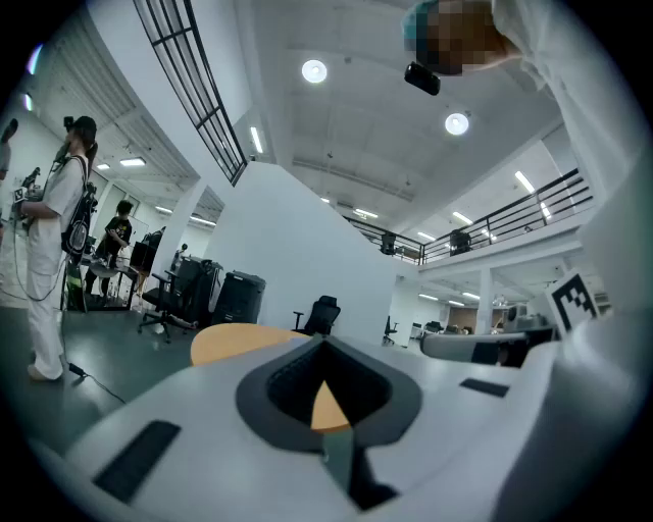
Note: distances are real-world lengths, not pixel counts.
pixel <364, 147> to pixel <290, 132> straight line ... 2.57 metres
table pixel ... <234, 341>
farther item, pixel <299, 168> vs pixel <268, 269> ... pixel <299, 168>
